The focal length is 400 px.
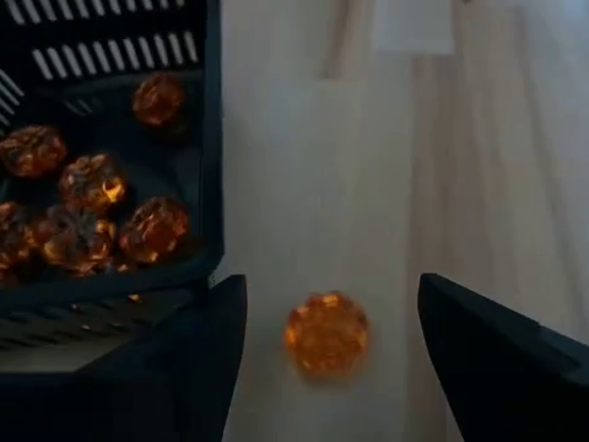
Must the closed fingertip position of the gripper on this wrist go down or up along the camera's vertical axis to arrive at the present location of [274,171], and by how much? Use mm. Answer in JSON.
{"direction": "up", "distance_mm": 39}

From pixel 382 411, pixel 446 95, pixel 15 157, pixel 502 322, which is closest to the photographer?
pixel 502 322

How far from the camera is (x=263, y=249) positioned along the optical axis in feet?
0.45

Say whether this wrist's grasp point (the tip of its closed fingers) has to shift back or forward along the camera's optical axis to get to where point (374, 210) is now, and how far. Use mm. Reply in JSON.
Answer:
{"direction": "forward", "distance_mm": 35}

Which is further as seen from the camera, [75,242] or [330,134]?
[330,134]

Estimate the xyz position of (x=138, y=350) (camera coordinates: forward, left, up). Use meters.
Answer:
(0.065, 0.026, -0.021)

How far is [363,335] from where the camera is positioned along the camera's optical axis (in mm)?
115

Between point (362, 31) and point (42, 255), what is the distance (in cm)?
18.7

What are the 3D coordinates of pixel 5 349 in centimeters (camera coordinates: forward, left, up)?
(12.1, 8.9, -4.0)

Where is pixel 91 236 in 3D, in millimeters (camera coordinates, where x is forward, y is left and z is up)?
(136, 70, -5)

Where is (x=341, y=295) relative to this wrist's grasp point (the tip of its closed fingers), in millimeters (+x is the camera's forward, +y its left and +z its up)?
(13, -4, -3)

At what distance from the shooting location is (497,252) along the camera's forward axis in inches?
5.17

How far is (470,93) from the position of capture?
181 millimetres

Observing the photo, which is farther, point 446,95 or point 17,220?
point 446,95

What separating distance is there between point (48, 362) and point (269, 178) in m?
0.10

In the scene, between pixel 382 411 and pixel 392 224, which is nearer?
pixel 382 411

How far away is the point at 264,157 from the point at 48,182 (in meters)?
0.09

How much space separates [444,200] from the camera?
145 mm

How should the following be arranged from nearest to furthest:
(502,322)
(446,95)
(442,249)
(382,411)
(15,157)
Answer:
(502,322) < (382,411) < (442,249) < (15,157) < (446,95)

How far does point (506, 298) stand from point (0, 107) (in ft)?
0.70

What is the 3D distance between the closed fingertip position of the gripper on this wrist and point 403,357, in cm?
2.9

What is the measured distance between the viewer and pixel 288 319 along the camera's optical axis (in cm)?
11.9

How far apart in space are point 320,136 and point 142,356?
126 mm

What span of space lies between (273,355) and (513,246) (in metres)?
0.09

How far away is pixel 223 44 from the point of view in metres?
0.21

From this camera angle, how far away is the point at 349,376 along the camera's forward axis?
0.11 meters

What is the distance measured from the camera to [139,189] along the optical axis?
157 millimetres
